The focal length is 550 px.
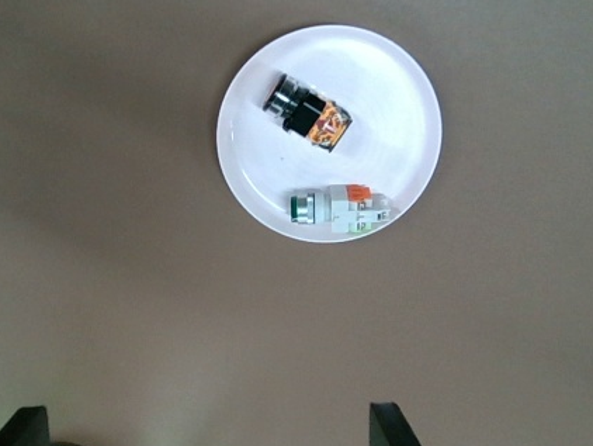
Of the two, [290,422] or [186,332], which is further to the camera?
[290,422]

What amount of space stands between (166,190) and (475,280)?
29.8 centimetres

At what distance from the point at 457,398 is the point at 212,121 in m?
0.375

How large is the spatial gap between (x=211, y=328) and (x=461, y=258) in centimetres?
25.1

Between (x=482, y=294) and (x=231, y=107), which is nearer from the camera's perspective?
(x=231, y=107)

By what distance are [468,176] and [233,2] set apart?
0.245 m

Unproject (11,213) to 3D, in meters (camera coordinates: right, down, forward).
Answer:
(-0.275, -0.009, 0.501)

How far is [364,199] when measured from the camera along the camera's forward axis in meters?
0.470

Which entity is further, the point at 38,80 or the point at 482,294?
the point at 482,294

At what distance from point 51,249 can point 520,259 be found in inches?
17.46

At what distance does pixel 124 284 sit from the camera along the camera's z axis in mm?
530

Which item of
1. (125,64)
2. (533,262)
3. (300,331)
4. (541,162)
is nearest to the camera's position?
(125,64)

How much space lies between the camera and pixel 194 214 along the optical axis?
0.500 m

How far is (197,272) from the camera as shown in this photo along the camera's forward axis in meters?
0.523

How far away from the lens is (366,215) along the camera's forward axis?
46.8 centimetres

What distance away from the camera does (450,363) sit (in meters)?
0.560

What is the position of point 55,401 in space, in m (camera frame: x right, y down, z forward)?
(-0.273, 0.202, 0.593)

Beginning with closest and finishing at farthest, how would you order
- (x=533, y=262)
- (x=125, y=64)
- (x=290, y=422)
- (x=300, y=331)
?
(x=125, y=64)
(x=533, y=262)
(x=300, y=331)
(x=290, y=422)

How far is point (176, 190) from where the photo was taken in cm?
49.0

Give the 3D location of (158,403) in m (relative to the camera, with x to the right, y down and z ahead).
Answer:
(-0.153, 0.198, 0.589)

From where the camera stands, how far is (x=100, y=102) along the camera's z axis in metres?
0.458

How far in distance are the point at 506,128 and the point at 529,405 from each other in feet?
0.969

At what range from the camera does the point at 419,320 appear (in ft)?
1.772
